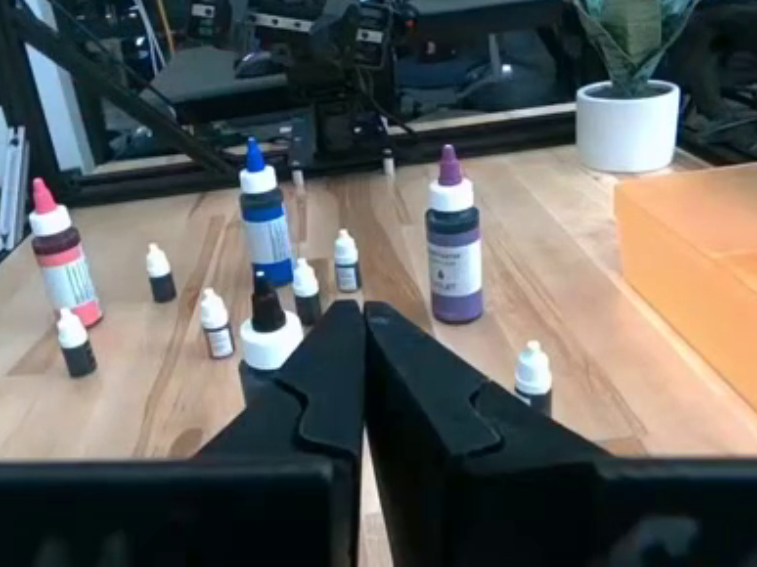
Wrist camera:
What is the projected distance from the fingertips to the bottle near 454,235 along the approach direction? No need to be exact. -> ~279 mm
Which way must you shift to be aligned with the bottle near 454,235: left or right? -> right
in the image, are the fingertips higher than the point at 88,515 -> yes
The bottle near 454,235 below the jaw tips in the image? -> no
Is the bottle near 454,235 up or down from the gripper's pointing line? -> down
